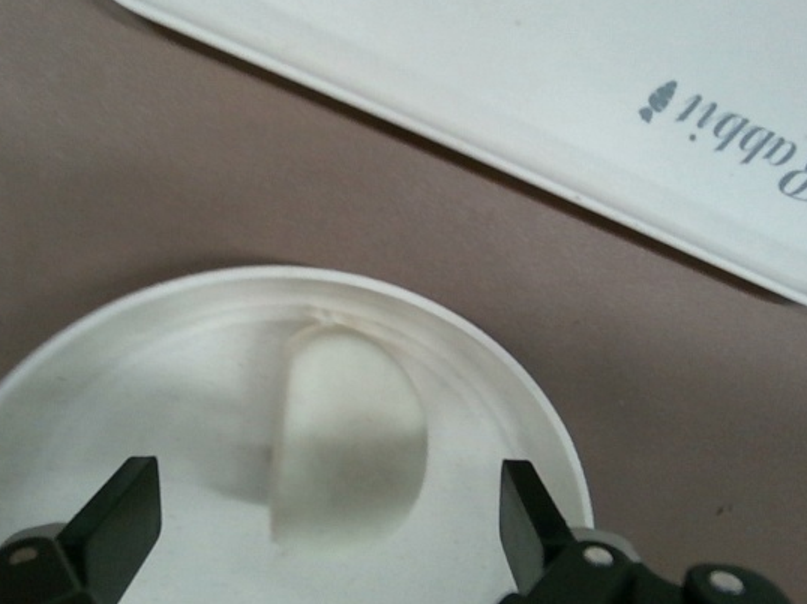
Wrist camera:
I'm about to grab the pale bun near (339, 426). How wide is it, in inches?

1.7 in

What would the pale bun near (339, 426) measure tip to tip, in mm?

My estimate is 62 mm.

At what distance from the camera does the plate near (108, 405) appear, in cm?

Around 17.4 cm.

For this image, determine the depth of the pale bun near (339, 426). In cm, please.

Depth: 16.8 cm.

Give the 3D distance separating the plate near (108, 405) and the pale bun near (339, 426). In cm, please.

They're about 7.0 cm apart.

